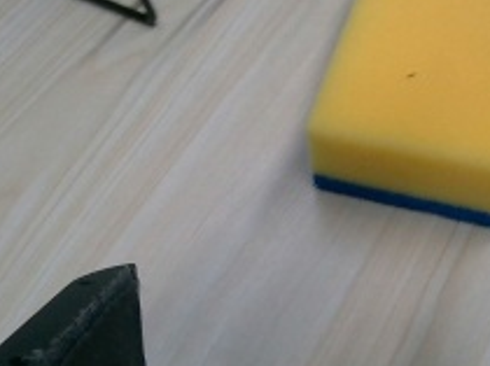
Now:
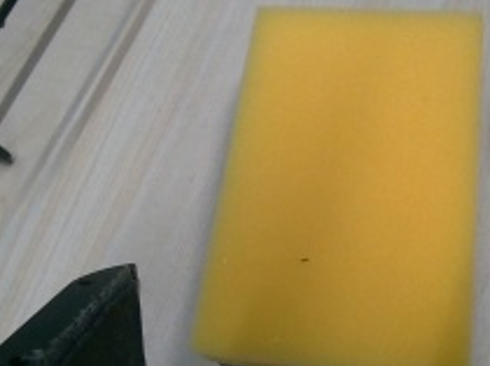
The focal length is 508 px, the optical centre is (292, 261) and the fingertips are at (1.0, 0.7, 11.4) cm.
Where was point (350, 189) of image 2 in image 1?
[455, 32]
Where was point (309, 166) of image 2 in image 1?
[422, 13]
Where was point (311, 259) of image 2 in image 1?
[416, 76]
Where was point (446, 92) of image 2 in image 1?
out of view
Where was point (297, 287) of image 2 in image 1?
[402, 97]
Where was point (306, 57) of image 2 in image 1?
out of view
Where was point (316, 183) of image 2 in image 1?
[426, 25]
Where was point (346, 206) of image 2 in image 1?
[450, 43]
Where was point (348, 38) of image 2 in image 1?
out of view
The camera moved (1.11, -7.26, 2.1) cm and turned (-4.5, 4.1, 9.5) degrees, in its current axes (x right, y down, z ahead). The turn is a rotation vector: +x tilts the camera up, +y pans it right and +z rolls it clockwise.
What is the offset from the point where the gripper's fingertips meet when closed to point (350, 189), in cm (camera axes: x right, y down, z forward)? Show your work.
In image 1: (455, 32)
Lens distortion: small
Without the rotation = (455, 32) rotated by (4.5, -4.1, -9.5) degrees = (378, -35)
Disparity in y = -35 - 189 = -224 px
Pixels from centre = -35 - 261 = -296 px
Depth = (focal length · move down - pixels from centre · move ahead) / disparity = (508 · (-7.26) - (-296) · 2.1) / (-224) = (-3688.08 - (-621.6)) / (-224) = -3066.48 / (-224) = 13.7 cm
Right of the camera = (x - centre x) · depth / focal length = (350 - 292) · 13.7 / 508 = 1.6 cm
Down from the camera = (y - centre y) · depth / focal length = (189 - 261) · 13.7 / 508 = -1.9 cm
Offset = (right, down, depth) - fingertips = (1.6, -1.9, 13.7) - (1.0, 0.7, 11.4) = (0.6, -2.6, 2.3) cm
Between the fingers? no
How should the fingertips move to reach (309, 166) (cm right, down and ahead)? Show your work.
In image 1: (422, 13)
Lens distortion: small
Without the rotation = (422, 13) rotated by (4.5, -4.1, -9.5) degrees = (342, -51)
Disparity in y = -51 - 166 = -217 px
Pixels from centre = -51 - 261 = -312 px
Depth = (focal length · move down - pixels from centre · move ahead) / disparity = (508 · (-7.26) - (-312) · 2.1) / (-217) = (-3688.08 - (-655.2)) / (-217) = -3032.88 / (-217) = 14.0 cm
Right of the camera = (x - centre x) · depth / focal length = (309 - 292) · 14.0 / 508 = 0.5 cm
Down from the camera = (y - centre y) · depth / focal length = (166 - 261) · 14.0 / 508 = -2.6 cm
Offset = (right, down, depth) - fingertips = (0.5, -2.6, 14.0) - (1.0, 0.7, 11.4) = (-0.5, -3.3, 2.6) cm
Between the fingers? no
